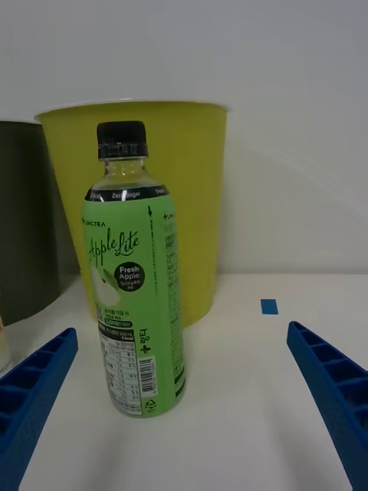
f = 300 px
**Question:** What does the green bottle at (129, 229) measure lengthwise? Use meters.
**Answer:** Roughly 0.203 meters at its longest.

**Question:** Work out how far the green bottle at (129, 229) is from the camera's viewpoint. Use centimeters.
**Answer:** About 17.6 centimeters from the camera.

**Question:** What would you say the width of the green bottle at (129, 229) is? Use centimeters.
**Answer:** 5.7 centimeters, roughly.

